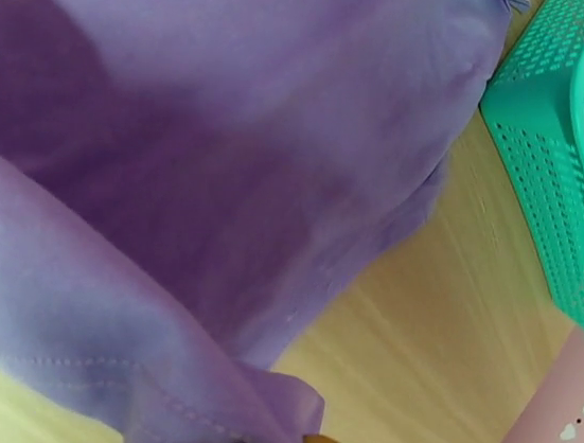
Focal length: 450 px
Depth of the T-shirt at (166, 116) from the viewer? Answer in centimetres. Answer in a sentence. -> I'd say 19.8 centimetres.
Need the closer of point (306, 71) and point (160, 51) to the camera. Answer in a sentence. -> Point (160, 51) is the nearer one.
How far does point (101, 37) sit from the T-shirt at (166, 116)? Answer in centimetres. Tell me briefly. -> Roughly 5.0 centimetres.
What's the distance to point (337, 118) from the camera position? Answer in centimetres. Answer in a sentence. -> I'd estimate 24.4 centimetres.
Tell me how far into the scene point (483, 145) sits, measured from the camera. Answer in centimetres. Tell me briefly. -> About 31.4 centimetres from the camera.
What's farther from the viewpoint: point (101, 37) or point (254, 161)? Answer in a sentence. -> Point (254, 161) sits farther back.
